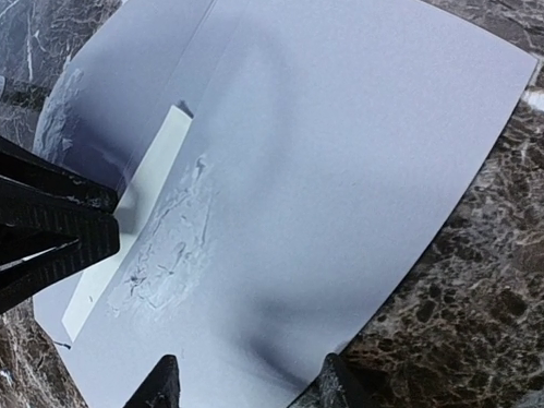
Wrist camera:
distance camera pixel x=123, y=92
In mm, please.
It's 146 mm away.

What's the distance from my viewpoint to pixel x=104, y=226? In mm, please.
121 mm.

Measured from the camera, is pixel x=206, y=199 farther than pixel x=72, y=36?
Nope.

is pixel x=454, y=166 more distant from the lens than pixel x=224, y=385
Nope.

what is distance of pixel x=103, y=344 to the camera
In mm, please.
I'd say 150 mm.

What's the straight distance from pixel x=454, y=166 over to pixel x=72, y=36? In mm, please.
About 216 mm apart.

